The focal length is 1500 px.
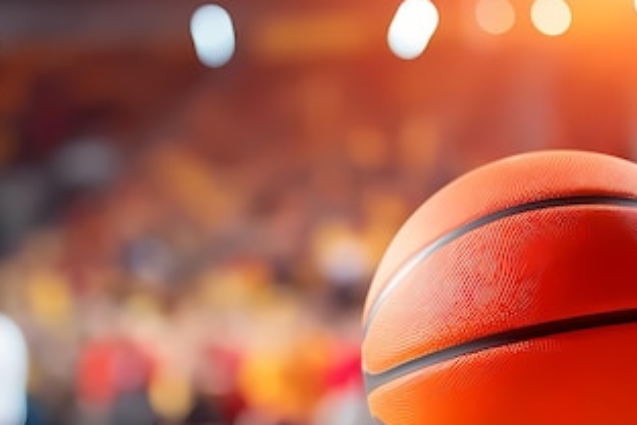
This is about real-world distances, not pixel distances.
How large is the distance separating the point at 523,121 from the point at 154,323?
3.80 m

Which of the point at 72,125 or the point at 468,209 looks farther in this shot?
the point at 72,125

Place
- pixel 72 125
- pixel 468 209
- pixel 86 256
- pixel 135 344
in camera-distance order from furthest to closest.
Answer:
pixel 72 125
pixel 86 256
pixel 135 344
pixel 468 209

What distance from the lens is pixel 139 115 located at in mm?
11943

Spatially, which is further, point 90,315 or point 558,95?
point 558,95

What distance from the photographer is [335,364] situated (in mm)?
7483

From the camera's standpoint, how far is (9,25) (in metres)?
13.3

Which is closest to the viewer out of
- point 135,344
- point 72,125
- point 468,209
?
point 468,209

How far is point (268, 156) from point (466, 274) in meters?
9.22

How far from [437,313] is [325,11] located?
1113cm

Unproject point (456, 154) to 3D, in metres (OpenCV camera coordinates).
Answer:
(0.97, -0.41, 10.57)

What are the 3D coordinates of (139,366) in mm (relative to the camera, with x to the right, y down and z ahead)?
(-910, 785, 7650)

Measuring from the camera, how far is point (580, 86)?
11125mm

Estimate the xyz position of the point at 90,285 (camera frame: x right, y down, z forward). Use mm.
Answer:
(-1404, 447, 9267)

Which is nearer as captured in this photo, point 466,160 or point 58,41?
point 466,160

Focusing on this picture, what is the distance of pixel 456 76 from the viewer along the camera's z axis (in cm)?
1161

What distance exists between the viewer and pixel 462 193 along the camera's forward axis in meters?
2.01

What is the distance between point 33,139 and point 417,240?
9856mm

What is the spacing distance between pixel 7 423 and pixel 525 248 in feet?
15.0

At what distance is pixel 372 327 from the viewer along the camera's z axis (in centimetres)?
205

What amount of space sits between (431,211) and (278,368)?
5.91 metres

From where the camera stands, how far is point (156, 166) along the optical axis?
11146mm

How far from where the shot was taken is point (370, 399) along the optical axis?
207 cm
